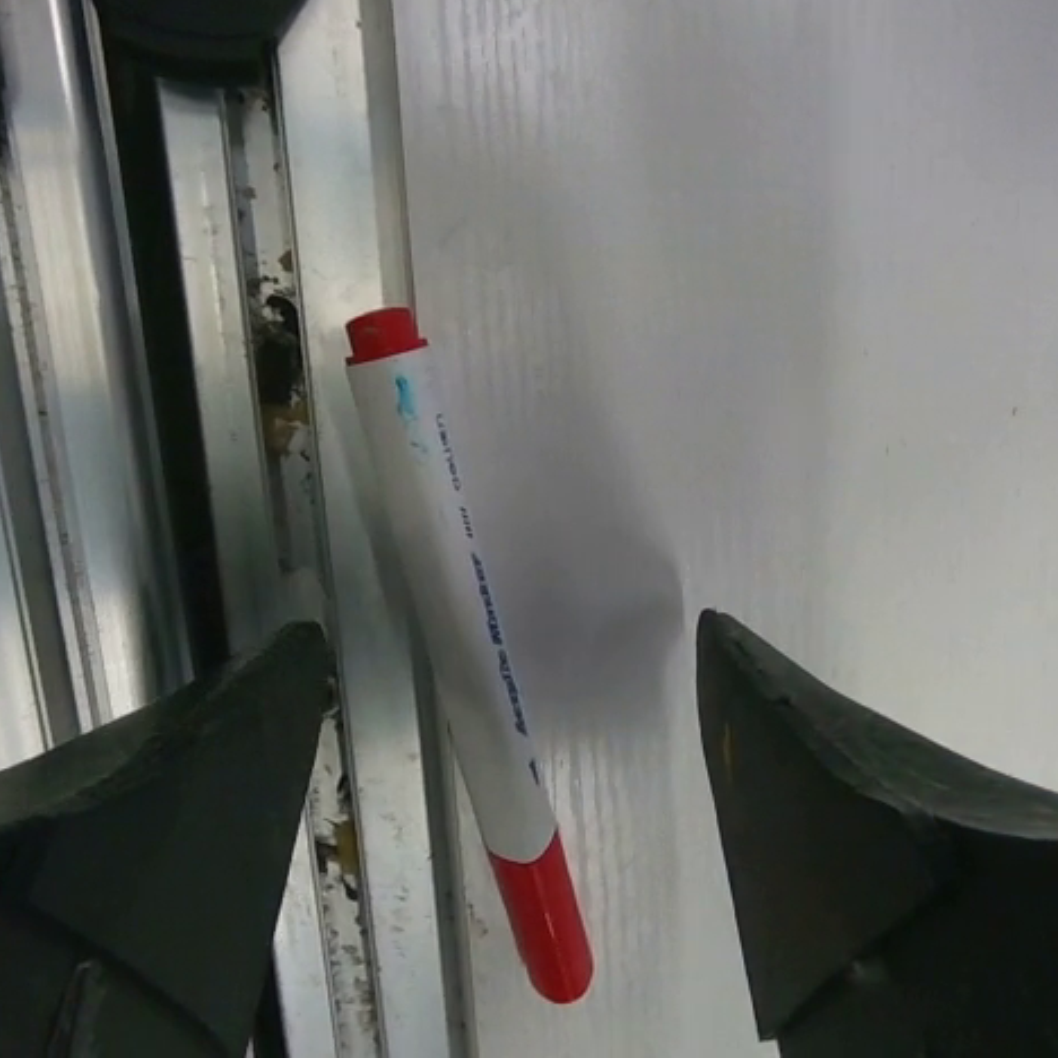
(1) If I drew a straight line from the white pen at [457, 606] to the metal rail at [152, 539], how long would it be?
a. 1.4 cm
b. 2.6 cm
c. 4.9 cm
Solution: c.
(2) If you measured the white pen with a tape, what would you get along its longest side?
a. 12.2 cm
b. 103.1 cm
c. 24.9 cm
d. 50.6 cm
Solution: a.
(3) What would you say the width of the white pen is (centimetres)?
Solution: 1.2 cm
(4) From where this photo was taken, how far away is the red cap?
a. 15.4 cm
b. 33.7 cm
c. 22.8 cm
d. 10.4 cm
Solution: a.
